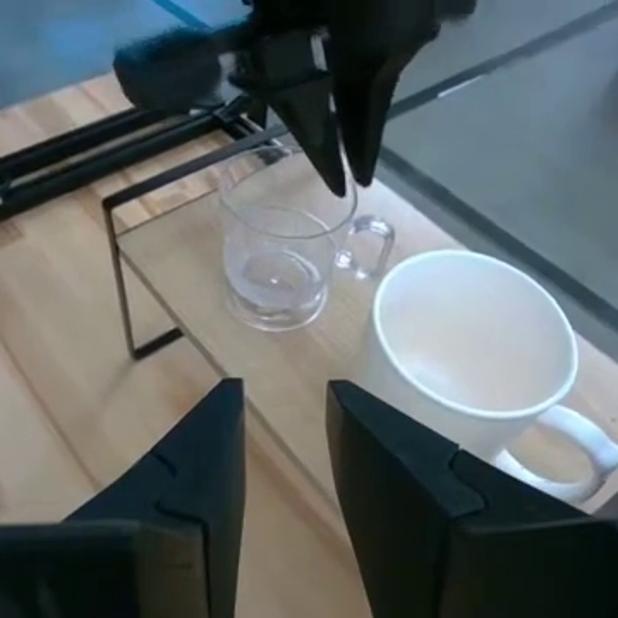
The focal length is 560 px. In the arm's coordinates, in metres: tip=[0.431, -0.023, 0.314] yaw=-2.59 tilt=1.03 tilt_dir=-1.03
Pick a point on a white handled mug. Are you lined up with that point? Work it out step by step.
White handled mug: at (474, 351)
Spot straight below the gripper: below the image
Gap right in the image ≈ 0.104 m
Gap up in the image ≈ 0.103 m
Image right, in the arm's axes = (cos(yaw), sin(yaw)) = (cos(-2.59), sin(-2.59)) = (-0.852, -0.524)
Image up, in the arm's axes = (-sin(yaw), cos(yaw)) = (0.524, -0.852)
Move = gap right · image right + gap up · image up = 0.104 · (-0.852, -0.524) + 0.103 · (0.524, -0.852) = (-0.035, -0.142) m
New position = tip + move = (0.431, -0.023) + (-0.035, -0.142) = (0.396, -0.165) m
Length of the move = √((-0.035)² + (-0.142)²) = 0.146 m
Lined up (within 0.02 m)? 0.146 ≥ 0.02, so no
